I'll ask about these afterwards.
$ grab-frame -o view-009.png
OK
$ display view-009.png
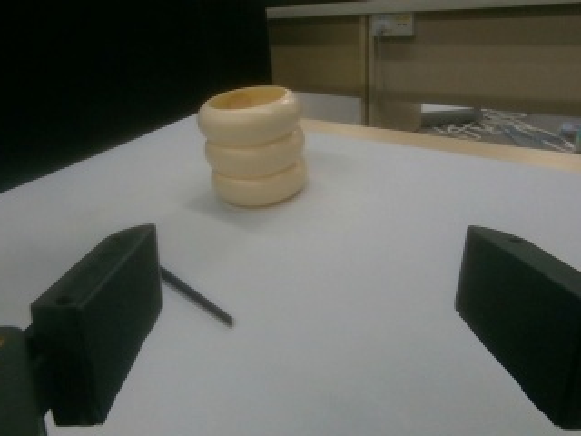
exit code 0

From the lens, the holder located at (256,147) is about 35.8 cm away.
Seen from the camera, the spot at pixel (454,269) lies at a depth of 28.7 cm.
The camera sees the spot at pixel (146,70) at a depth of 78.9 cm.
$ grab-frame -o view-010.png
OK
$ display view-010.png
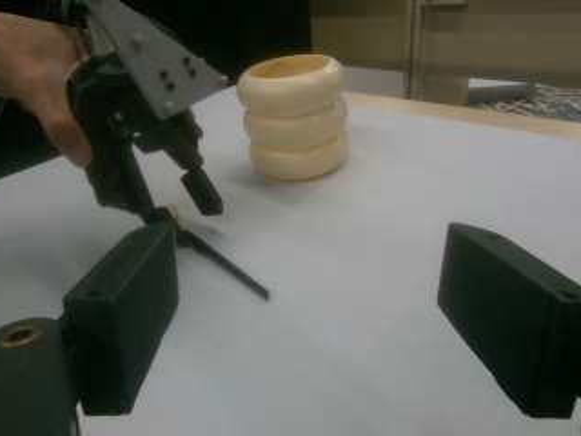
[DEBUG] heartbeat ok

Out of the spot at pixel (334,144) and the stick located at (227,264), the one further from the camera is the spot at pixel (334,144).
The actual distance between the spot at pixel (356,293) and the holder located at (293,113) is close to 16.9 cm.
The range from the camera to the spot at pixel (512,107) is 200.1 cm.
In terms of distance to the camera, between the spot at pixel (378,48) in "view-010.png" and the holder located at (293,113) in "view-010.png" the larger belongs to the spot at pixel (378,48) in "view-010.png".
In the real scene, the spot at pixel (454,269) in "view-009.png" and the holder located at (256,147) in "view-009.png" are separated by 19.2 cm, point to point.
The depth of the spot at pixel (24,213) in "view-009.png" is 43.5 cm.
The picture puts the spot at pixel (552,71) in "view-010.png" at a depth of 136.1 cm.
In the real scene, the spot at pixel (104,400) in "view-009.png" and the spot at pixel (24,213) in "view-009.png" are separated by 45.5 cm, point to point.
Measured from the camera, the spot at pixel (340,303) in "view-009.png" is 27.0 cm away.
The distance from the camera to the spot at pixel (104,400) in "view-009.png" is 7.1 cm.
